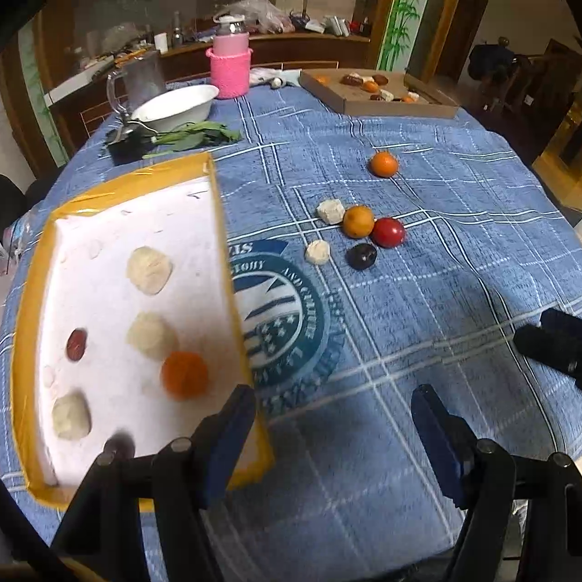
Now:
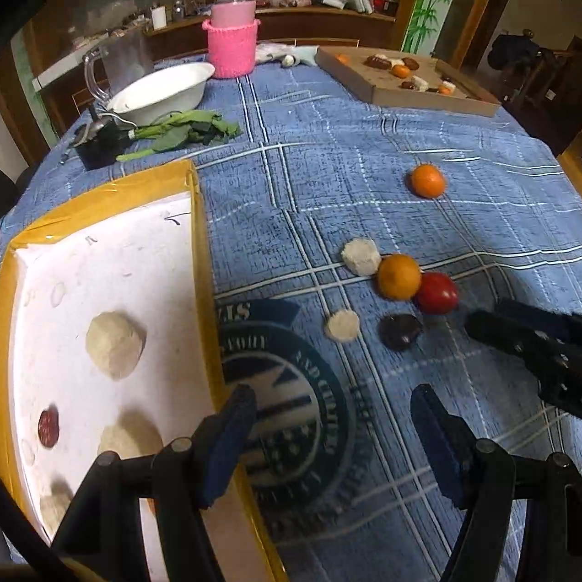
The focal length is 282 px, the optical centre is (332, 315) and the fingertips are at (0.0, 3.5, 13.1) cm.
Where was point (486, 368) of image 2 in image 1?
[437, 287]
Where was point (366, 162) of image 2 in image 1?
[336, 154]
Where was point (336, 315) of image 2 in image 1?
[313, 243]
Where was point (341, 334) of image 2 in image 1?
[317, 255]
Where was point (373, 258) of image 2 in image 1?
[339, 209]
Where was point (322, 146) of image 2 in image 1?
[303, 144]
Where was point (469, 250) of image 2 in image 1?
[417, 209]
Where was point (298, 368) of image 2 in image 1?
[286, 278]
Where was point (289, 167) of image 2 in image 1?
[279, 159]
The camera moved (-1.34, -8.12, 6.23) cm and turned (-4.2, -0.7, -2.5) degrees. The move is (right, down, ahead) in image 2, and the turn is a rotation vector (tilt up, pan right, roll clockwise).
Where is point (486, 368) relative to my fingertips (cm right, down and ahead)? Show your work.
Same point in image 1: (437, 287)
Lens distortion: too large to triangulate
Depth ~ 18.8 cm
Right of the camera ~ 11.6 cm
Down from the camera ~ 4.0 cm
From the fingertips = (right, down, depth) - fingertips = (11.6, 4.0, 18.8) - (0.0, 3.5, 13.1) = (11.6, 0.5, 5.7) cm
Between the fingers? no
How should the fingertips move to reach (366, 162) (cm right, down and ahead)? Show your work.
Same point in image 1: (336, 154)
Lens distortion: too large to triangulate
Depth ~ 23.9 cm
Right of the camera ~ 3.3 cm
Down from the camera ~ -14.6 cm
From the fingertips = (right, down, depth) - fingertips = (3.3, -14.6, 23.9) - (0.0, 3.5, 13.1) = (3.3, -18.1, 10.8) cm
Between the fingers? no
